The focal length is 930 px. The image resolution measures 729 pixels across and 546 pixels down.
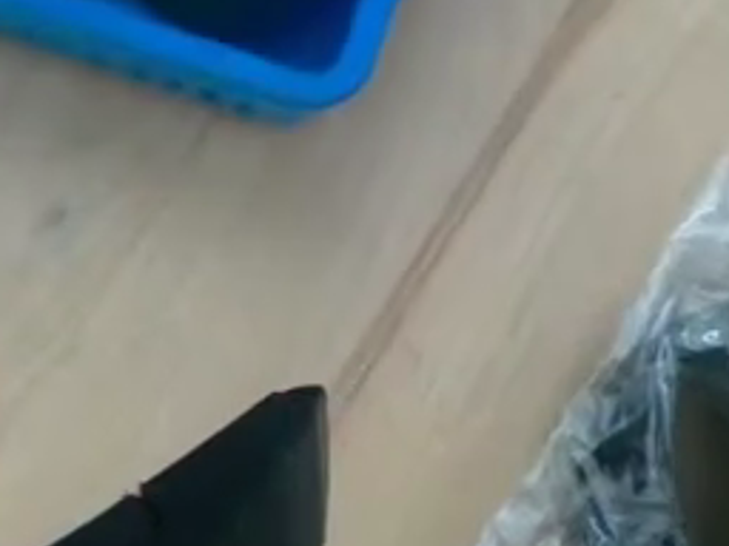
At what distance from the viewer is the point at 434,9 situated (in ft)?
0.624

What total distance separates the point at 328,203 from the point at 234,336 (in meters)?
0.031

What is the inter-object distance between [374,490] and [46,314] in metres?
0.068

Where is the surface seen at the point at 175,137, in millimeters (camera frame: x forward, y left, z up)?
(180, 36, 26)

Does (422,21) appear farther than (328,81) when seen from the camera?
Yes

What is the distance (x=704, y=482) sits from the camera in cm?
9.4

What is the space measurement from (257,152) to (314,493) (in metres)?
0.099

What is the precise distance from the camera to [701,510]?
0.095 meters

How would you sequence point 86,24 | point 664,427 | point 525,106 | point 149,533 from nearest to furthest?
point 149,533 < point 86,24 < point 664,427 < point 525,106

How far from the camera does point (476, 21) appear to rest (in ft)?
0.626

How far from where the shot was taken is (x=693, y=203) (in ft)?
0.617

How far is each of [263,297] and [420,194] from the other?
3.7cm

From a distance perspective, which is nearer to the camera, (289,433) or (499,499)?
(289,433)

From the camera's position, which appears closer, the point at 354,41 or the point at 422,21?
the point at 354,41

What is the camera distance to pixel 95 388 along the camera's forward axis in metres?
0.170

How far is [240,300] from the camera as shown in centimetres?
17.5

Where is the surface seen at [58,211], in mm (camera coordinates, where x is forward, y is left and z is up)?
(175, 57, 12)

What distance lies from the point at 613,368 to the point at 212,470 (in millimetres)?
110

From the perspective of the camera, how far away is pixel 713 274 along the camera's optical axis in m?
0.186

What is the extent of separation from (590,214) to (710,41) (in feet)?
0.163

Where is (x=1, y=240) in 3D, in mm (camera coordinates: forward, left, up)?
(173, 67, 6)

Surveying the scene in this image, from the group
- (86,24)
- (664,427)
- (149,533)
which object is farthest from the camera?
(664,427)

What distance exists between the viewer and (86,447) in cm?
16.8
